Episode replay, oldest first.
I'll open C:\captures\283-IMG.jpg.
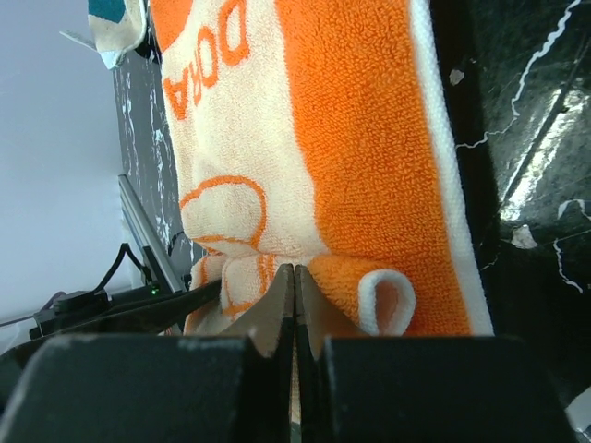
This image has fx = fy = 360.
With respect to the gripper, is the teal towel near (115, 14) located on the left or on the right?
left
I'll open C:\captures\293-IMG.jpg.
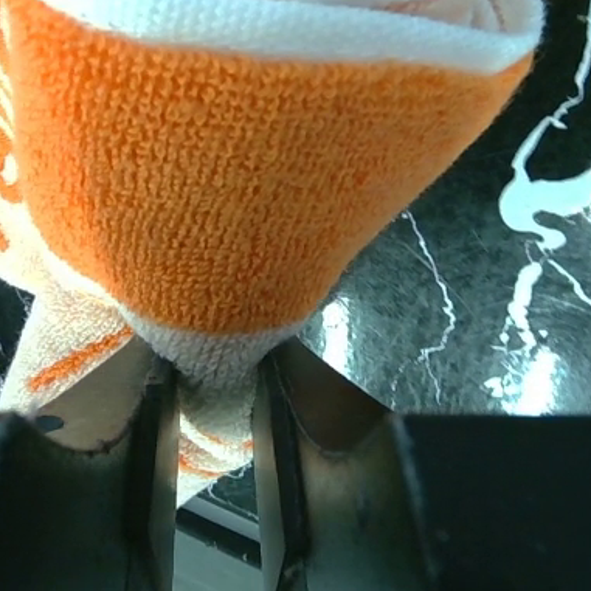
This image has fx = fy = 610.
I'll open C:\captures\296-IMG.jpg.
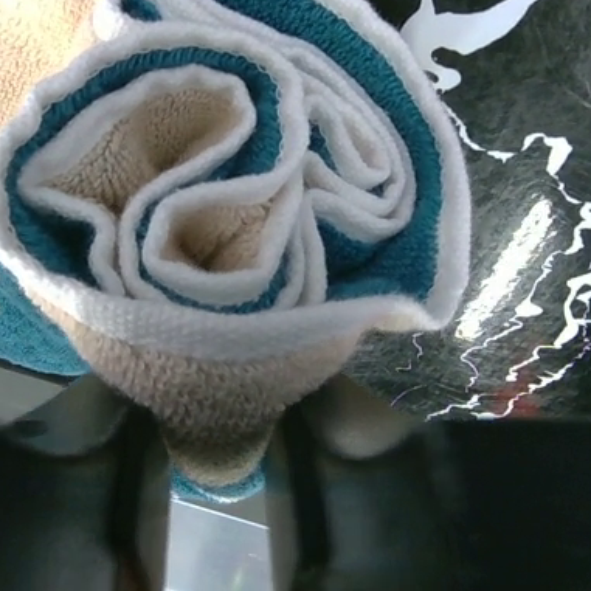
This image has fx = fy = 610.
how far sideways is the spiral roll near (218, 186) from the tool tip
right 0.1cm
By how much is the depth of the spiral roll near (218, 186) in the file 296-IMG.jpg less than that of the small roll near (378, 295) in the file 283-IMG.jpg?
2.5cm
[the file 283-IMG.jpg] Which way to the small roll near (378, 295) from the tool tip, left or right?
right
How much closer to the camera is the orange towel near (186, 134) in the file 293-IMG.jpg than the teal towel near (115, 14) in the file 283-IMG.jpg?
29.2cm
